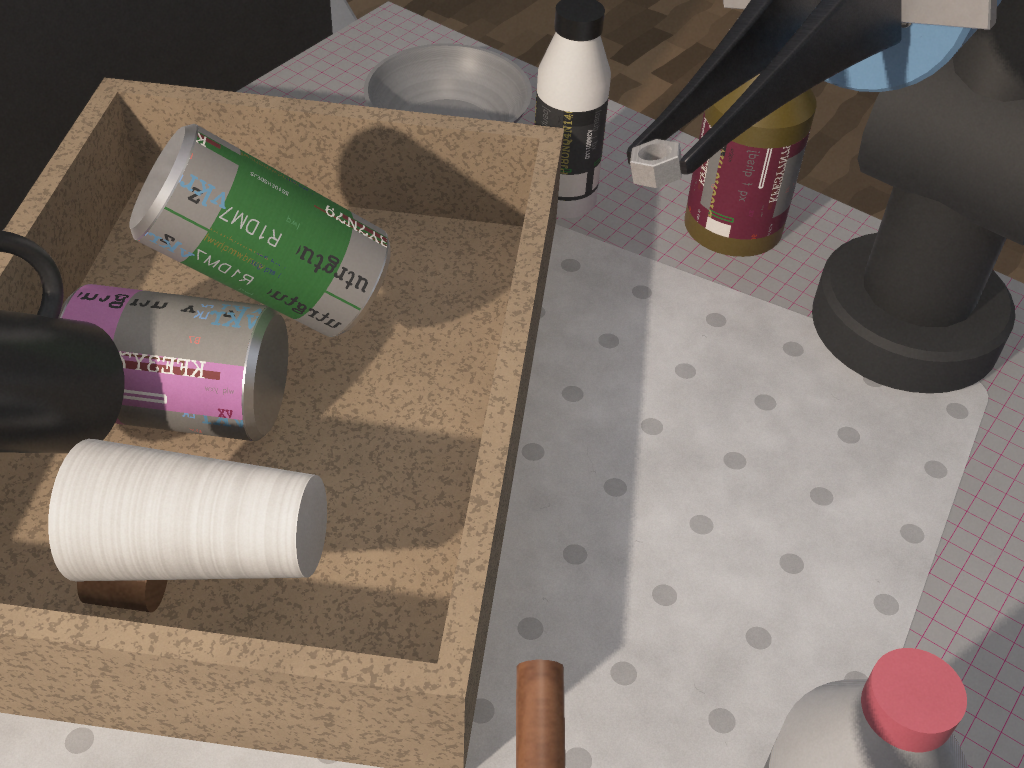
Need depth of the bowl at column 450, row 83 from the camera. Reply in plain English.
The bowl at column 450, row 83 is at a depth of 0.897m.
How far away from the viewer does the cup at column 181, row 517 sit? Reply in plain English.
The cup at column 181, row 517 appears at a camera distance of 0.515m.
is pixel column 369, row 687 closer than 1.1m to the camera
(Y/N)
Y
